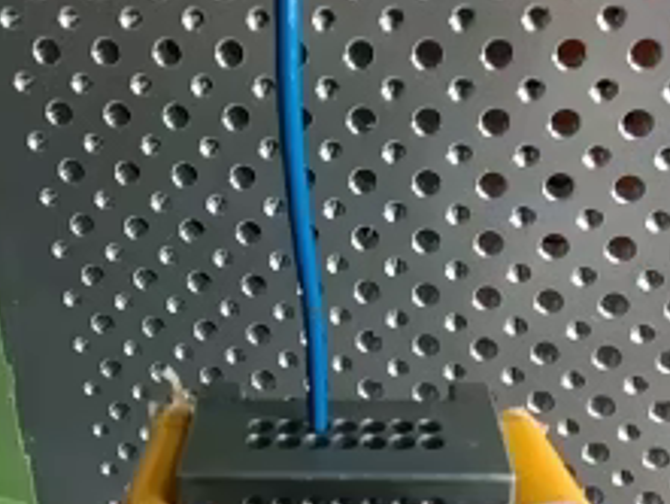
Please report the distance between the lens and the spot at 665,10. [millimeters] 253
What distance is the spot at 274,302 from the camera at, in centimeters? 31.8
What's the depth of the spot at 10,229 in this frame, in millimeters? 326
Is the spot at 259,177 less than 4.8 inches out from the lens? no
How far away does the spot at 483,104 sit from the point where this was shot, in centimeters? 27.3
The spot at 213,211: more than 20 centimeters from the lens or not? yes
